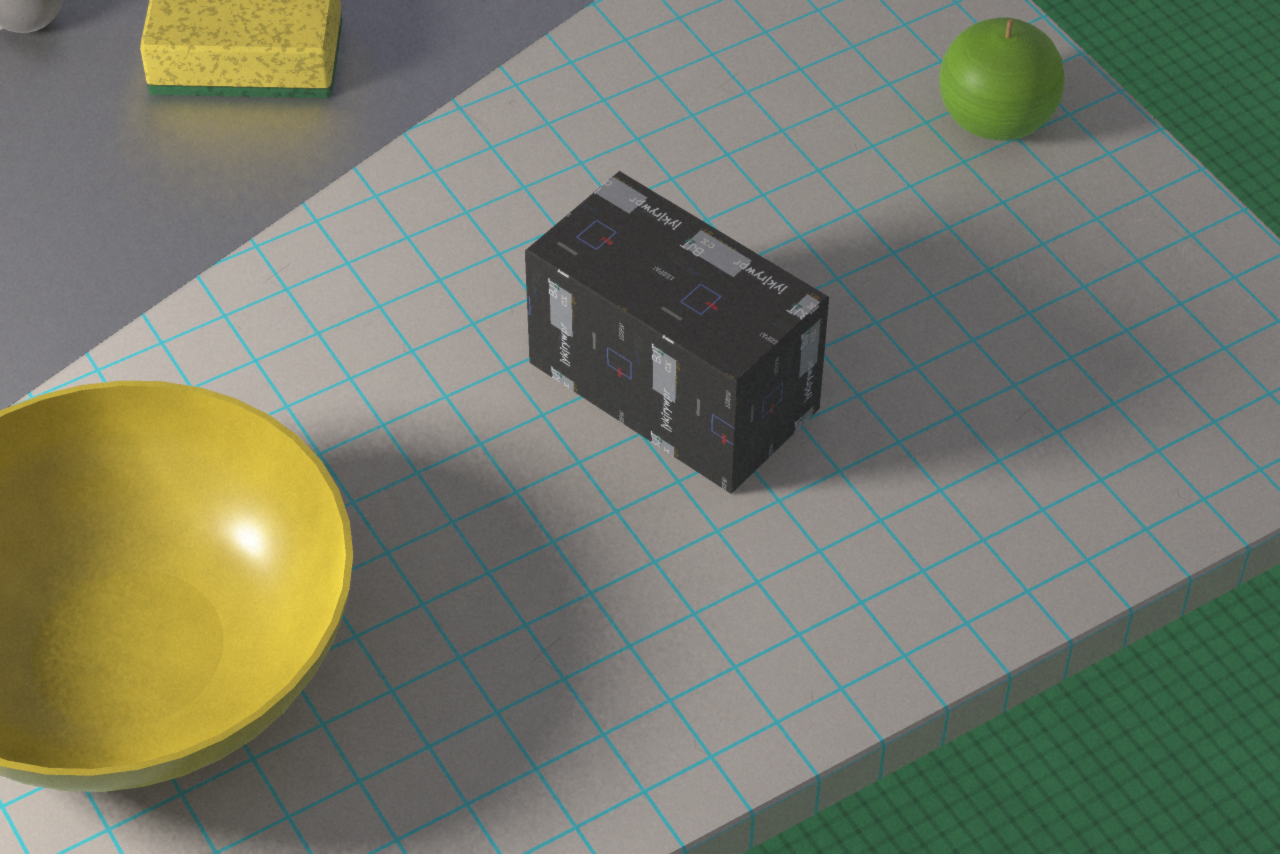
**Question:** What's the depth of the bowl at <157, 581> in this frame?
**Answer:** The bowl at <157, 581> is at a depth of 1166 millimeters.

**Question:** Where along the depth axis is the spot at pixel <93, 406>, counting from the camera?
**Answer:** The distance between the lens and the spot at pixel <93, 406> is 1165 millimeters.

**Question:** Give me the range from the camera to the box at <675, 330>.
**Answer:** The box at <675, 330> is at a depth of 1161 millimeters.

**Question:** hey which is further back, the spot at pixel <278, 673> or the sponge at <241, 47>
**Answer:** Of the spot at pixel <278, 673> and the sponge at <241, 47>, the more distant from the viewpoint is the sponge at <241, 47>.

**Question:** Say the depth of the spot at pixel <748, 367>.
**Answer:** The photo places the spot at pixel <748, 367> at a depth of 1148 millimeters.

**Question:** From the camera, how far is the spot at pixel <199, 507>?
**Answer:** From the lens, the spot at pixel <199, 507> is about 1176 millimeters away.

**Question:** In this picture, how far from the camera is the spot at pixel <1035, 576>?
**Answer:** The spot at pixel <1035, 576> sits 1175 millimeters from the camera.

**Question:** What depth does the camera see the spot at pixel <742, 362> at?
**Answer:** From the viewpoint of this photo, the spot at pixel <742, 362> is 1150 millimeters away.

